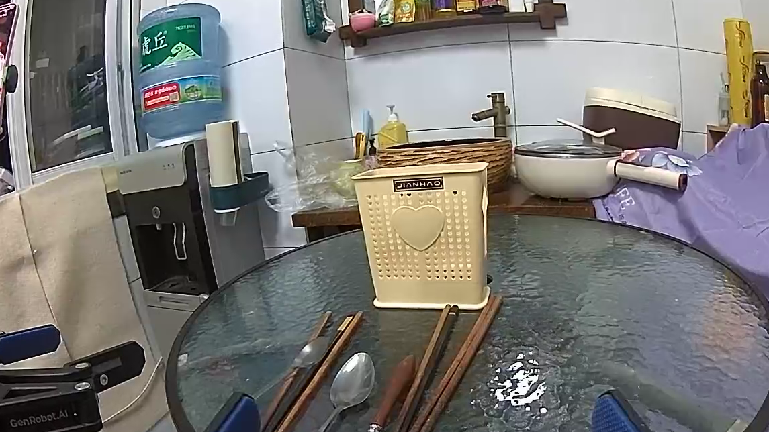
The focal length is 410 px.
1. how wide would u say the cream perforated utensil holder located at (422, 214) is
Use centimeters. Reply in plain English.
The width of the cream perforated utensil holder located at (422, 214) is 13.3 centimeters.
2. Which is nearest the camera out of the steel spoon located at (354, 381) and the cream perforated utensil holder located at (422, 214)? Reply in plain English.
Of the steel spoon located at (354, 381) and the cream perforated utensil holder located at (422, 214), the shallower in depth is the steel spoon.
